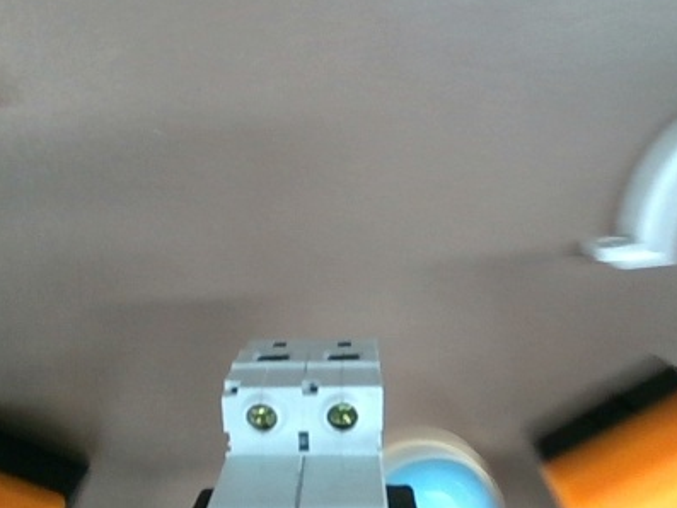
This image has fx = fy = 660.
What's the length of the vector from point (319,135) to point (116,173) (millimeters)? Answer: 82mm
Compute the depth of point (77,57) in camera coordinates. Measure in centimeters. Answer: 25.3cm
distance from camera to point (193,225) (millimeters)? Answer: 270mm
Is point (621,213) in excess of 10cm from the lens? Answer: yes
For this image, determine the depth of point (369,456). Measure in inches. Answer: 5.7in
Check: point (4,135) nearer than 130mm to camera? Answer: no
